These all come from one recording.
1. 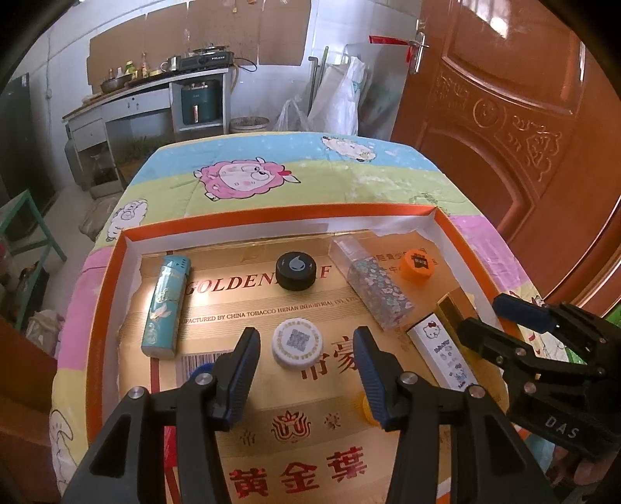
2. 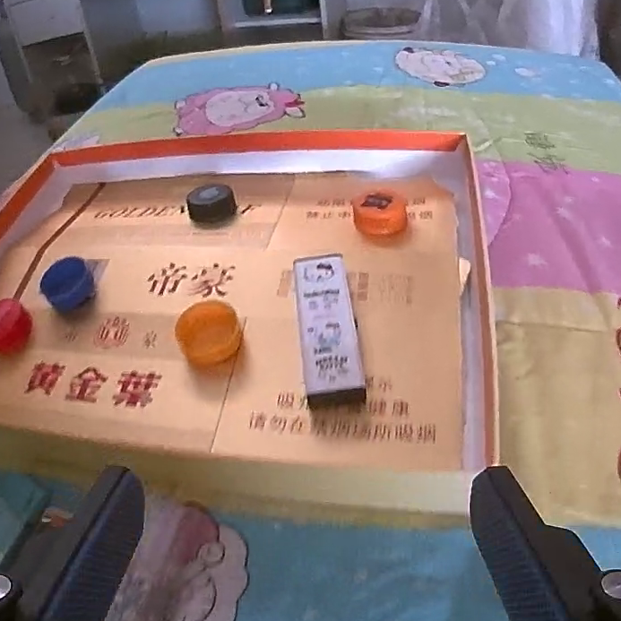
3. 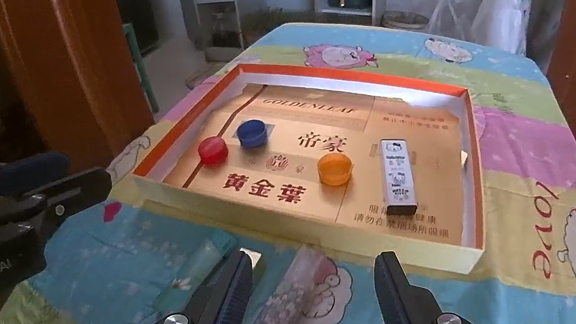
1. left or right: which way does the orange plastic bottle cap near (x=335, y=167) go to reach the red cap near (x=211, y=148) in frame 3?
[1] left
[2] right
[1] left
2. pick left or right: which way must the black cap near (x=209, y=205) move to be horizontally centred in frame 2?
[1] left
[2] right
[2] right
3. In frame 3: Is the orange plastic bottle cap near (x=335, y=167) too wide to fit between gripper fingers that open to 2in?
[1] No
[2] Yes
[1] No
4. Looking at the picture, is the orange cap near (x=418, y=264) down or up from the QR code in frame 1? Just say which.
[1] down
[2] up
[2] up
